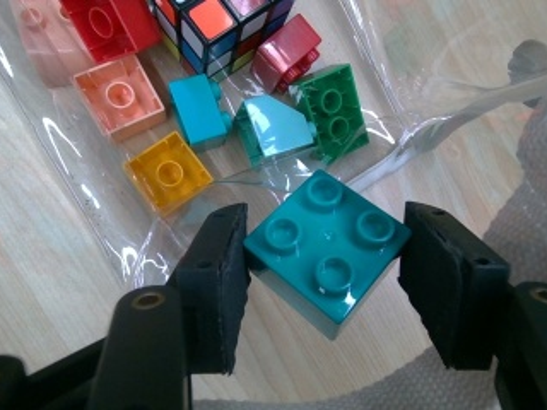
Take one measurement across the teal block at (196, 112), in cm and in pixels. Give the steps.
Physical size ≈ 2.1 cm
Endpoints: (177, 120), (217, 105)
Size in the image = √((217 − 177)² + (120 − 105)²) = 43 px
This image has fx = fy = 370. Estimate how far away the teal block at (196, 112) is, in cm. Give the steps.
Depth = focal length × physical size / size in the image = 370 × 2.1 / 43 = 18.1 cm
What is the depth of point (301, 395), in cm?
22.3
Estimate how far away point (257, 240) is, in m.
0.091
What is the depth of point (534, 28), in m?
0.282
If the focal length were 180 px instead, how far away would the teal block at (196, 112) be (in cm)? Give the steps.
Depth = focal length × physical size / size in the image = 180 × 2.1 / 43 = 8.8 cm
